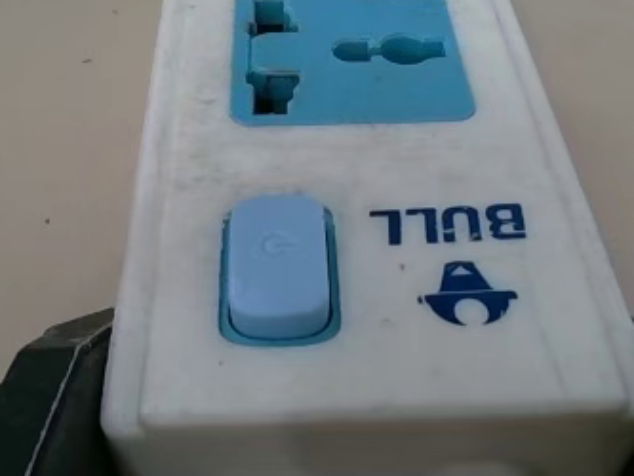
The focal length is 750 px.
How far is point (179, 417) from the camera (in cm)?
6.8
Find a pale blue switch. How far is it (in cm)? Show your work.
Pixel: (278, 280)
Opposite edges: (227, 267), (328, 267)
Size in the image = 328 - 227 = 101 px
Real size ≈ 1.0 cm
Depth = focal length × real size / size in the image = 750 × 1.0 / 101 = 7.4 cm
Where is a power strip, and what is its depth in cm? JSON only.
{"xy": [376, 332], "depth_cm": 7.4}
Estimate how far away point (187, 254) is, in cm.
8.0
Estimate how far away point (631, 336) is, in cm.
7.4
